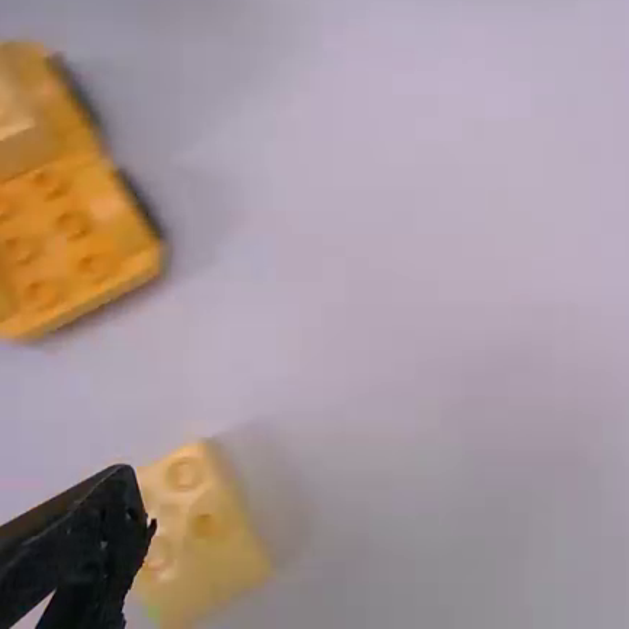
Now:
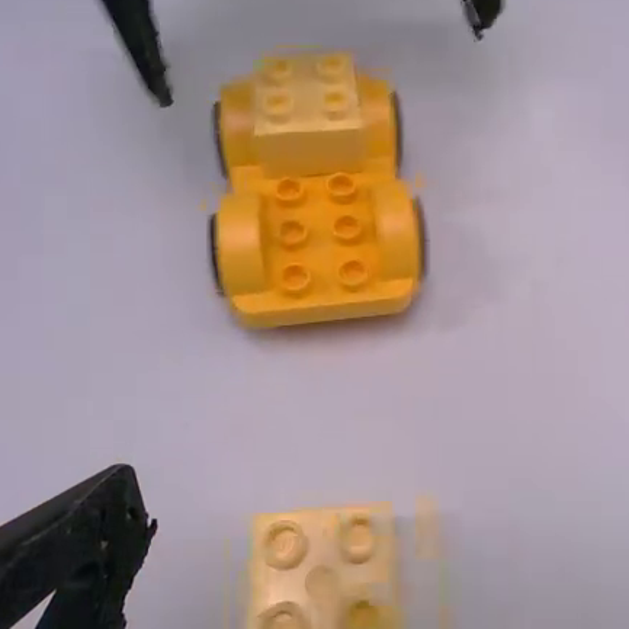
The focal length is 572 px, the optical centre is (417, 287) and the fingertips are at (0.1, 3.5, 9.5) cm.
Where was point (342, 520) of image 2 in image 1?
[167, 464]
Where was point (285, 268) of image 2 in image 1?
[26, 287]
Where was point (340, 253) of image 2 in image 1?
[72, 252]
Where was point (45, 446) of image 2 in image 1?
out of view
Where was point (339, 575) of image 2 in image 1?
[180, 503]
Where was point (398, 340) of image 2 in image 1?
[167, 297]
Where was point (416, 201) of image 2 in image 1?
[120, 172]
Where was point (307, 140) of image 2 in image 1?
out of view
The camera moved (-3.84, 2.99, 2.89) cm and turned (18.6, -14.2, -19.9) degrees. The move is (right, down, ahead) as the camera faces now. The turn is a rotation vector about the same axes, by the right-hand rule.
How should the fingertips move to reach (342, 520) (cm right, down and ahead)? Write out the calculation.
Match in image 1: (167, 464)
Lens distortion: small
Without the rotation = (167, 464) rotated by (-18.6, 14.2, 19.9) degrees = (220, 583)
Disparity in x = 220 - 342 = -122 px
Pixels from centre = 220 - 417 = -197 px
Depth = (focal length * move right - pixels from centre * move ahead) / disparity = (572 * (-3.84) - (-197) * 2.89) / (-122) = (-2196.48 - (-569.33)) / (-122) = -1627.15 / (-122) = 13.3 cm
Right of the camera = (x - centre x) * depth / focal length = (342 - 417) * 13.3 / 572 = -1.7 cm
Down from the camera = (y - centre y) * depth / focal length = (520 - 287) * 13.3 / 572 = 5.4 cm
From the fingertips = (right, down, depth) - fingertips = (-1.7, 5.4, 13.3) - (0.1, 3.5, 9.5) = (-1.8, 1.9, 3.8) cm
If I closed now, would that point be between the fingertips? no
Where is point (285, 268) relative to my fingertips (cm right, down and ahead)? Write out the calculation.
Match in image 1: (26, 287)
Lens distortion: small
Without the rotation = (26, 287) rotated by (-18.6, 14.2, 19.9) degrees = (191, 365)
Disparity in y = 365 - 268 = 97 px
Pixels from centre = 365 - 287 = 78 px
Depth = (focal length * move down - pixels from centre * move ahead) / disparity = (572 * 2.99 - 78 * 2.89) / 97 = (1710.28 - 225.42) / 97 = 1484.86 / 97 = 15.3 cm
Right of the camera = (x - centre x) * depth / focal length = (285 - 417) * 15.3 / 572 = -3.5 cm
Down from the camera = (y - centre y) * depth / focal length = (268 - 287) * 15.3 / 572 = -0.5 cm
From the fingertips = (right, down, depth) - fingertips = (-3.5, -0.5, 15.3) - (0.1, 3.5, 9.5) = (-3.6, -4.0, 5.8) cm
If I closed now, would that point be between the fingertips? no
